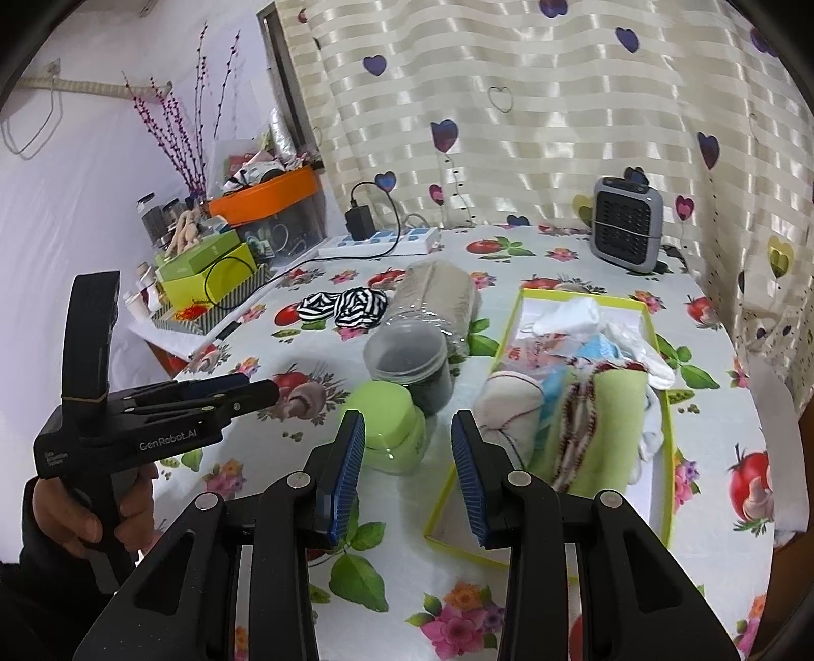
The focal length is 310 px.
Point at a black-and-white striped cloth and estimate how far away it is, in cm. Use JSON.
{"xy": [360, 306], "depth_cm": 40.3}
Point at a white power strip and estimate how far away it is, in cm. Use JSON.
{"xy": [416, 242], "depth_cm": 54.9}
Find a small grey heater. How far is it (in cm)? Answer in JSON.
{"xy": [629, 210], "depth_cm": 32.9}
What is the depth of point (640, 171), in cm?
37.6
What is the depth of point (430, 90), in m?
0.44
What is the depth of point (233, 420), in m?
0.32
